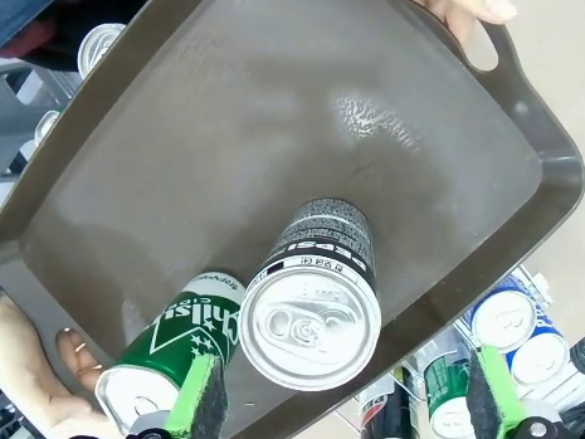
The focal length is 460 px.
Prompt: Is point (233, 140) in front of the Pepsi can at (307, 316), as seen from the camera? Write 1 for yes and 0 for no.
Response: 0

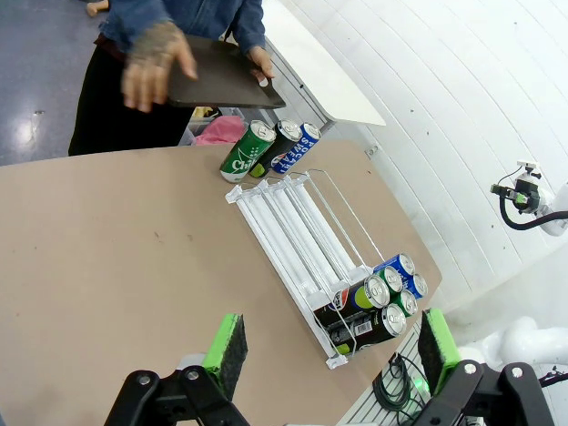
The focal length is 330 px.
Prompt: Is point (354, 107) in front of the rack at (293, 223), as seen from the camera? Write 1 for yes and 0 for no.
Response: 0

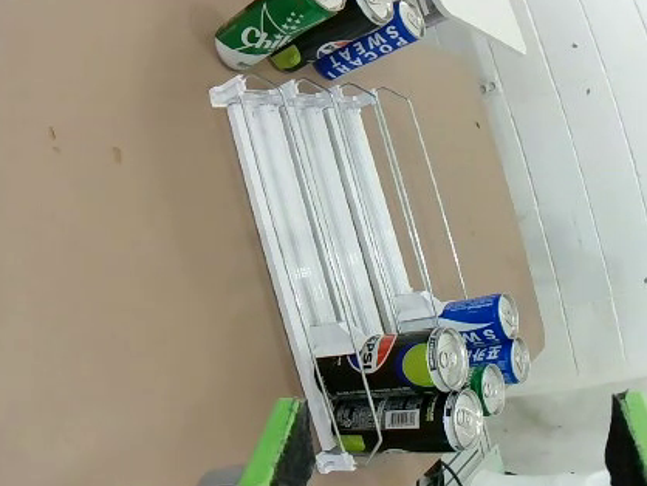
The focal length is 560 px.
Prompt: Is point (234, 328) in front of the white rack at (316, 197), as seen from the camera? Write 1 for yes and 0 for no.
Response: 1

